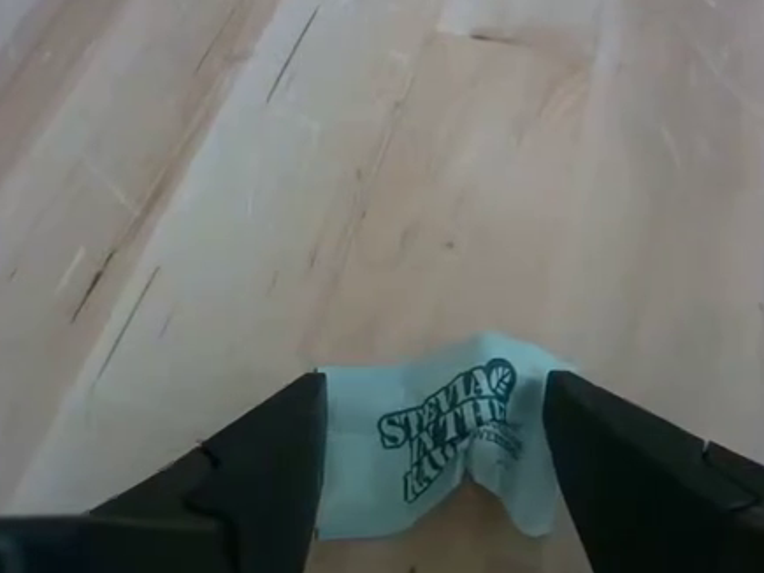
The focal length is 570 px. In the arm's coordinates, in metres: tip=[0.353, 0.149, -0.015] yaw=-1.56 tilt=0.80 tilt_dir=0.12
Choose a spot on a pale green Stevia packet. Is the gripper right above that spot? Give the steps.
Pale green Stevia packet: pixel (434, 440)
Where the gripper would land: (450, 404)
Gap right in the image ≈ -0.003 m
Gap up in the image ≈ -0.008 m
Image right, in the arm's axes = (cos(yaw), sin(yaw)) = (cos(-1.56), sin(-1.56)) = (0.011, -1.000)
Image up, in the arm's axes = (-sin(yaw), cos(yaw)) = (1.000, 0.011)
Move = gap right · image right + gap up · image up = -0.003 · (0.011, -1.000) + (-0.008) · (1.000, 0.011) = (-0.008, 0.003) m
New position = tip + move = (0.353, 0.149) + (-0.008, 0.003) = (0.345, 0.152) m
Distance to move = √((-0.008)² + 0.003²) = 0.009 m
Lined up (within 0.02 m)? 0.009 < 0.02, so yes
